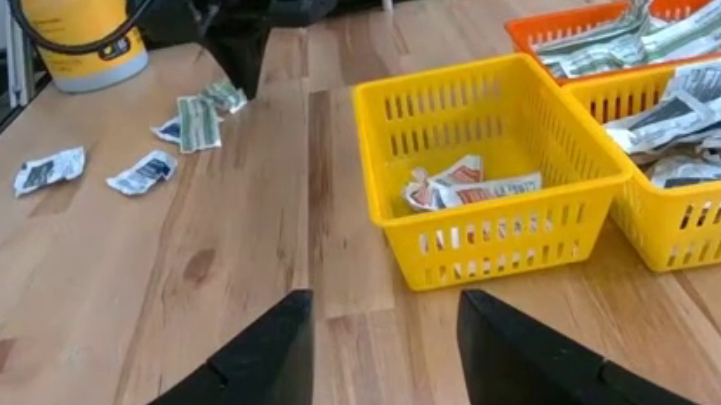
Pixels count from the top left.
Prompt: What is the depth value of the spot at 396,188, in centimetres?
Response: Around 36.2 centimetres.

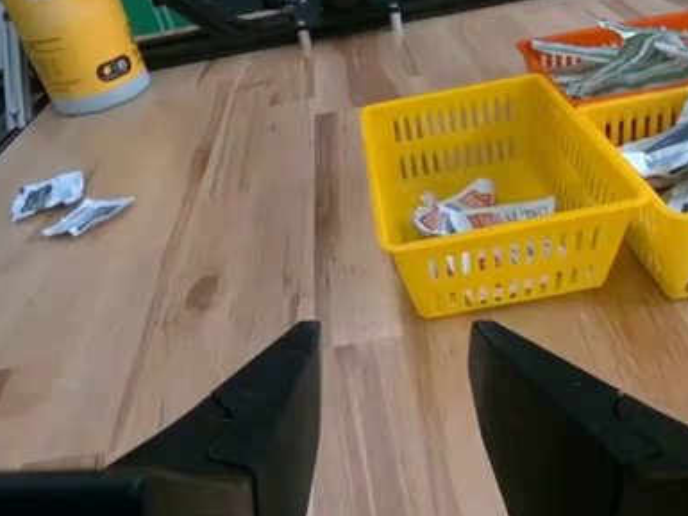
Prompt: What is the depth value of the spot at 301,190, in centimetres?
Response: Around 40.7 centimetres.

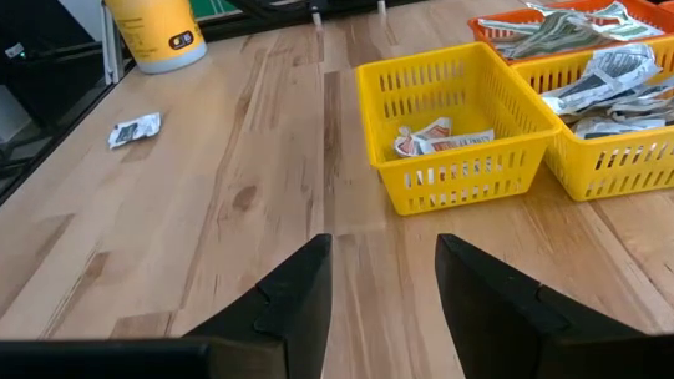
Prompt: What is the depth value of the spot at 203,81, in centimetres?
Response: Around 54.5 centimetres.

